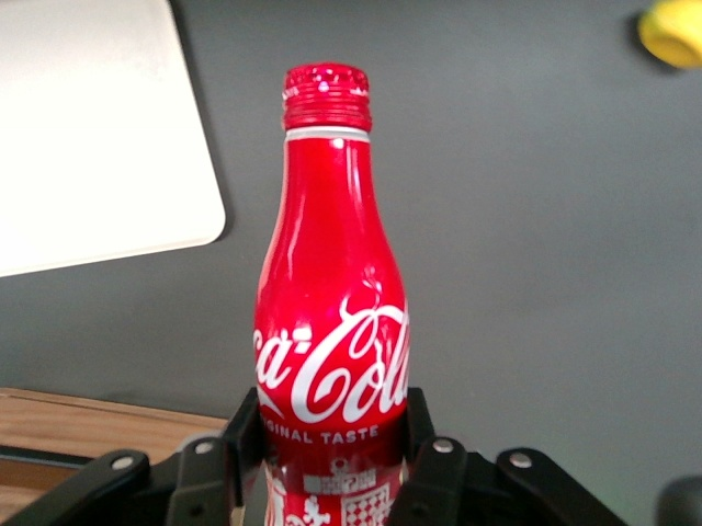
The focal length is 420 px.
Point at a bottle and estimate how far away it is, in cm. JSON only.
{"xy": [330, 318], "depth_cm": 11.8}
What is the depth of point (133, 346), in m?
0.520
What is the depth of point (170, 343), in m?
0.521
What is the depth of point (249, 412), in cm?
13.0
